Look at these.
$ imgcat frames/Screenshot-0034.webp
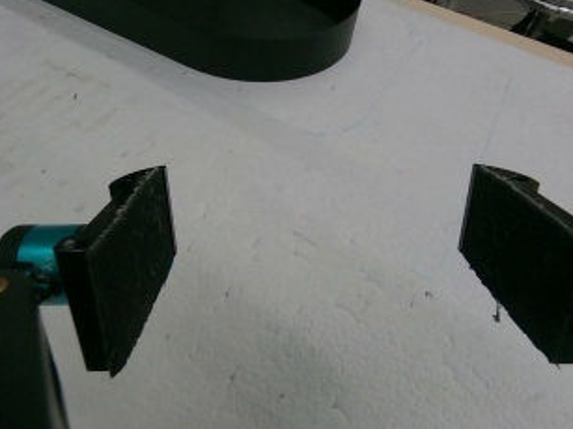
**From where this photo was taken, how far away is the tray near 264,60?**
0.247 m

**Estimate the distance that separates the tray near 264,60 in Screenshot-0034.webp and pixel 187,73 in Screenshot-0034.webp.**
0.050 m

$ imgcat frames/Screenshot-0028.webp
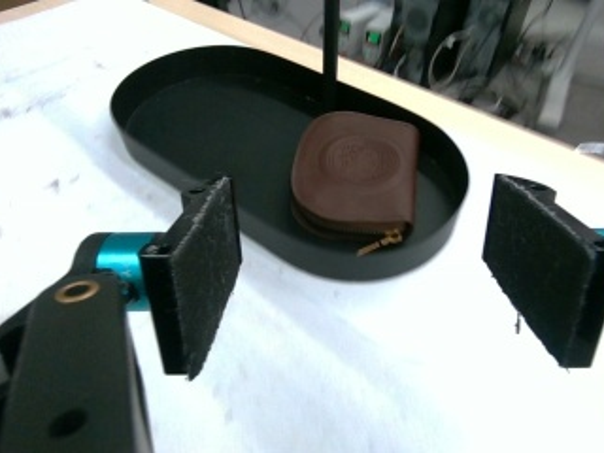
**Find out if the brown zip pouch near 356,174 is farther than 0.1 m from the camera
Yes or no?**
Yes

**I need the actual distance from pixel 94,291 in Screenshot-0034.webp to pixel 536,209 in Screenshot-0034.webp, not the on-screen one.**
0.088 m

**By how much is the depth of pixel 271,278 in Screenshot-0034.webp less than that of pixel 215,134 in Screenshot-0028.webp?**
0.178 m

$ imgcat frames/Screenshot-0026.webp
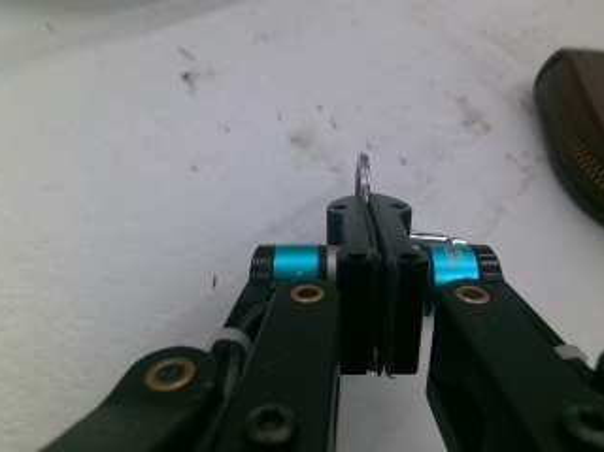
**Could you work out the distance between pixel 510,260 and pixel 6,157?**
0.168 m

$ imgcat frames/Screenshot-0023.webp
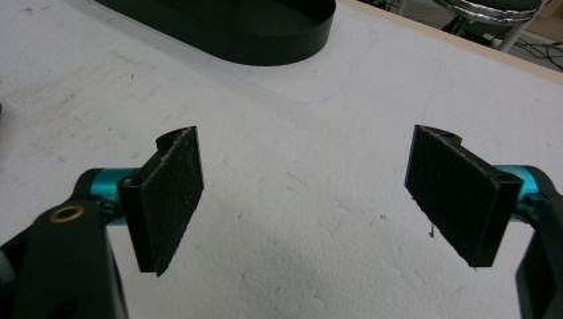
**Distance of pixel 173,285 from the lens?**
0.139 m

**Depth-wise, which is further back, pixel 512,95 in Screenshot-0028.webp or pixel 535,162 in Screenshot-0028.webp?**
Pixel 512,95 in Screenshot-0028.webp

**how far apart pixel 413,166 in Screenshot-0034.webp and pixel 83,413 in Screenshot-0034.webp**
0.188 m

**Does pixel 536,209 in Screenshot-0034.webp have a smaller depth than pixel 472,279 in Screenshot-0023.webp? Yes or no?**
Yes

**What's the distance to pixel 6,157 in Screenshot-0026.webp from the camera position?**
0.135 m

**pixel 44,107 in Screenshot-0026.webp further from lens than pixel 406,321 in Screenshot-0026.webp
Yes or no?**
Yes

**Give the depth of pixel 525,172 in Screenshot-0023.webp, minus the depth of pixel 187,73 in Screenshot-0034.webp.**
-0.173 m

